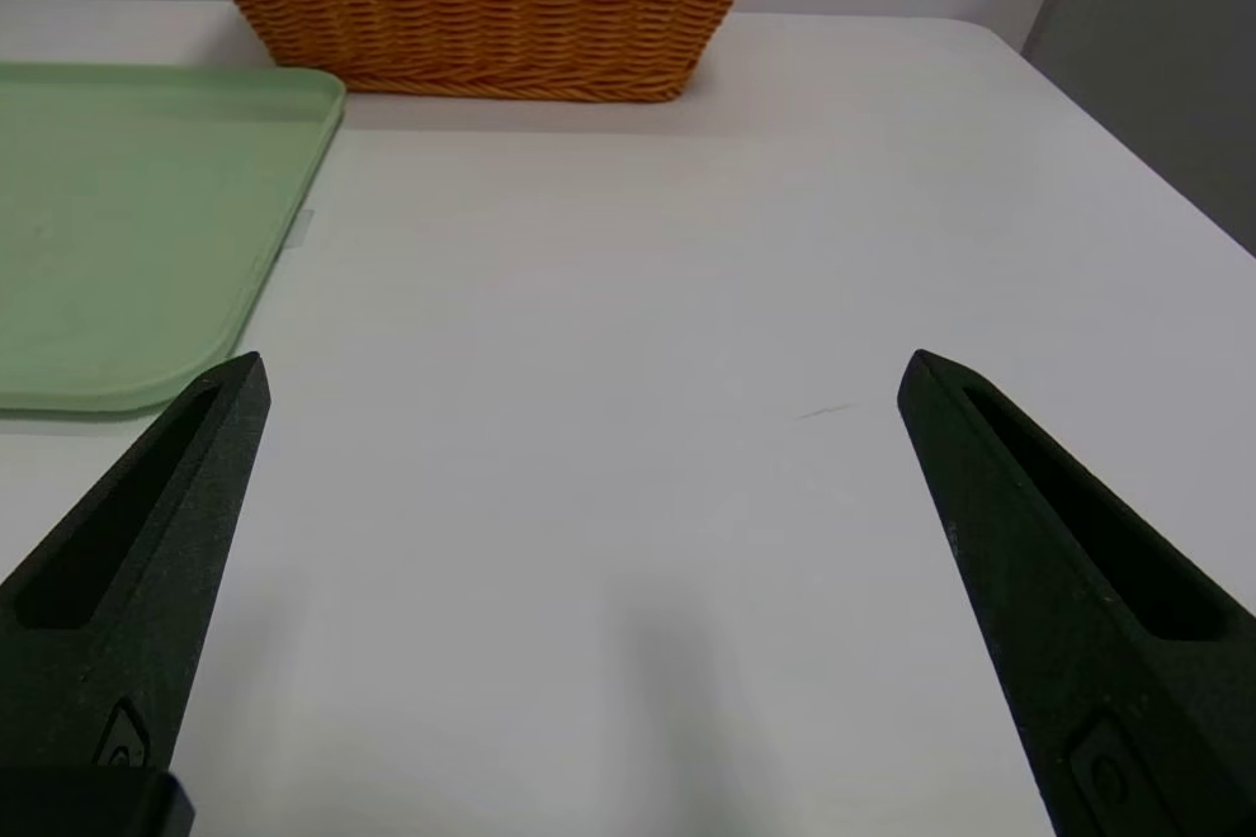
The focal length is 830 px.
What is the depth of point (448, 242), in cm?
34.1
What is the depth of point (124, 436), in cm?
25.7
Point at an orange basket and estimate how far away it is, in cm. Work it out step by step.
Position in the image: (562, 25)
Edge pixels: (251, 26), (717, 26)
Size in the image = 717 - 251 = 466 px
Actual size ~ 23.8 cm
Depth = focal length * actual size / size in the image = 830 * 23.8 / 466 = 42.4 cm
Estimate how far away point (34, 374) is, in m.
0.276
